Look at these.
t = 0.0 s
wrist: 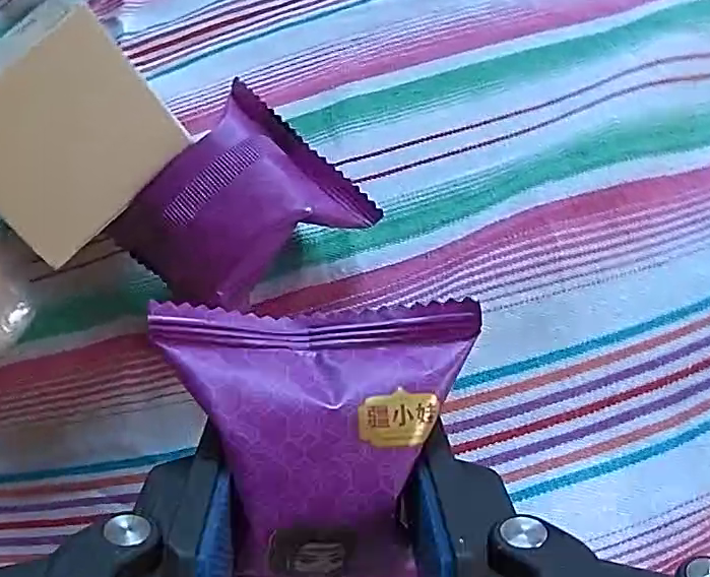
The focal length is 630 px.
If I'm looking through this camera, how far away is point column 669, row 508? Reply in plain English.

From where the picture was taken, point column 669, row 508 is about 0.125 m away.

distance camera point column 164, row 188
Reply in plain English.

The distance from the camera to point column 164, row 188 is 0.155 m.

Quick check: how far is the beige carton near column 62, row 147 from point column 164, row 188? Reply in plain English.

The distance separating the beige carton near column 62, row 147 and point column 164, row 188 is roughly 0.029 m.

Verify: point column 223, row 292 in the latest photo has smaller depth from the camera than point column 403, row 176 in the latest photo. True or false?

True

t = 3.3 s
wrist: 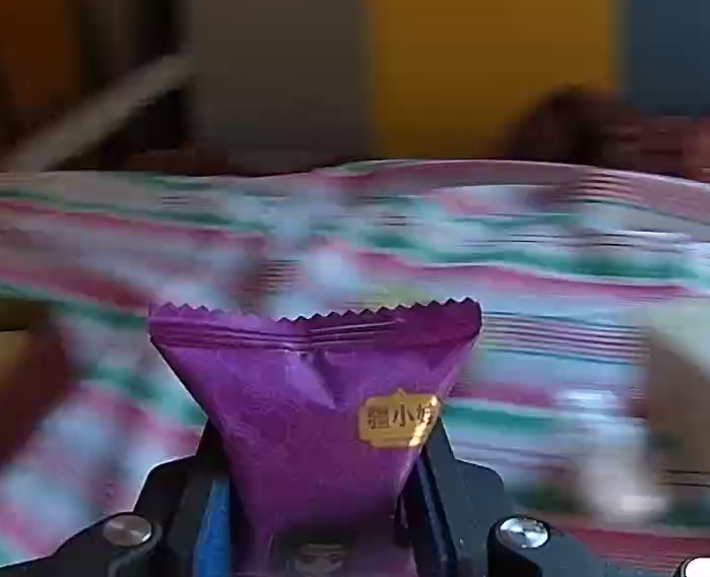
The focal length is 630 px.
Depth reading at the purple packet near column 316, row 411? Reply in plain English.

The purple packet near column 316, row 411 has a depth from the camera of 0.097 m.

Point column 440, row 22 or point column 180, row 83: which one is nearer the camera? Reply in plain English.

Out of point column 440, row 22 and point column 180, row 83, closest to the camera is point column 440, row 22.

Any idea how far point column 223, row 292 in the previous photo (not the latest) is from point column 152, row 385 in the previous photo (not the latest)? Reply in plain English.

From point column 223, row 292 in the previous photo (not the latest) to point column 152, row 385 in the previous photo (not the latest) it is 0.038 m.

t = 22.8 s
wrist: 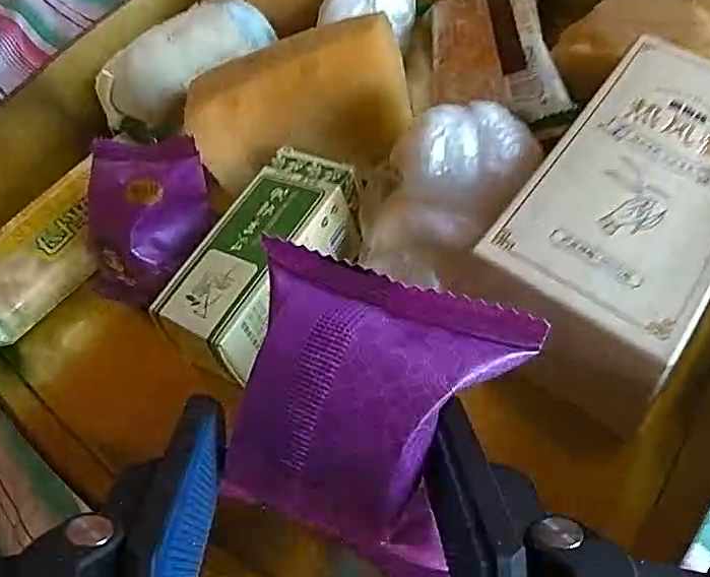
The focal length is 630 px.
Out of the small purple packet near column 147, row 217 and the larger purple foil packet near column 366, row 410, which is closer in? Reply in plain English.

The small purple packet near column 147, row 217 and the larger purple foil packet near column 366, row 410 differ in depth, and the closer of them is the larger purple foil packet.

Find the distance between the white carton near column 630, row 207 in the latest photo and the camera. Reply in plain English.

From the lens, the white carton near column 630, row 207 in the latest photo is about 0.132 m away.

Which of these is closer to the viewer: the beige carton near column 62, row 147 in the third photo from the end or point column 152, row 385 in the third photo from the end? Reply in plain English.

Of the beige carton near column 62, row 147 in the third photo from the end and point column 152, row 385 in the third photo from the end, the one in front from the camera's view is the beige carton near column 62, row 147 in the third photo from the end.

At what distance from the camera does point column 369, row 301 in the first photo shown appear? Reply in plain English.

Point column 369, row 301 in the first photo shown appears at a camera distance of 0.166 m.

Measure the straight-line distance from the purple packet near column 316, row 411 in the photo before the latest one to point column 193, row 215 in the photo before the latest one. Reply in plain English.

The Euclidean distance from the purple packet near column 316, row 411 in the photo before the latest one to point column 193, row 215 in the photo before the latest one measures 0.446 m.

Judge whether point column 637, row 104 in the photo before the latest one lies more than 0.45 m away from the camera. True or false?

True

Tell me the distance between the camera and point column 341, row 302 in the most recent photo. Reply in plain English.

The camera is separated from point column 341, row 302 in the most recent photo by 0.115 m.

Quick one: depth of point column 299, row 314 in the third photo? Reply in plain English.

The photo places point column 299, row 314 in the third photo at a depth of 0.115 m.

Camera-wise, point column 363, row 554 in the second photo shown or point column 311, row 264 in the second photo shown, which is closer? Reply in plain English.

Of point column 363, row 554 in the second photo shown and point column 311, row 264 in the second photo shown, the lower depth value goes to point column 363, row 554 in the second photo shown.

